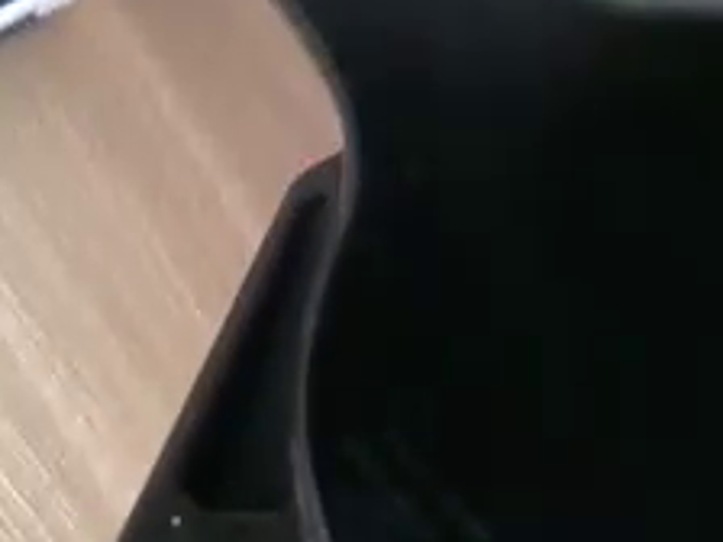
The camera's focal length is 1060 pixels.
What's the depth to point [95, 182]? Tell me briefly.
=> Along the camera's viewing axis, point [95, 182] is 48.2 centimetres out.
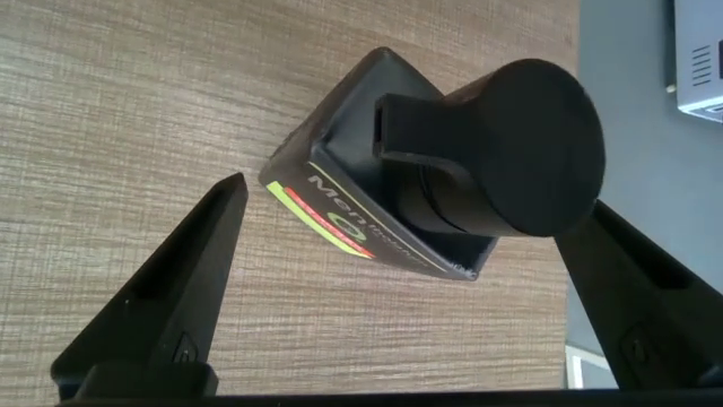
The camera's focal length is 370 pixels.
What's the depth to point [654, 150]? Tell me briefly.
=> Along the camera's viewing axis, point [654, 150] is 170.1 centimetres out.
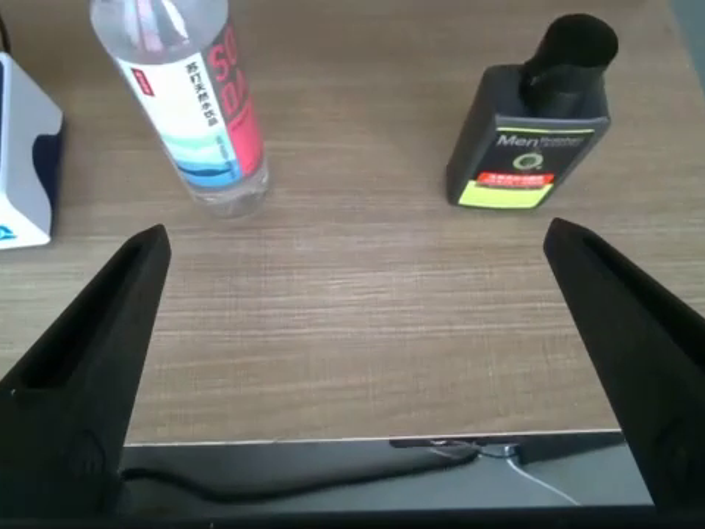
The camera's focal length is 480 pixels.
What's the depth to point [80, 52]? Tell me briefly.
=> Along the camera's viewing axis, point [80, 52] is 37.8 centimetres out.
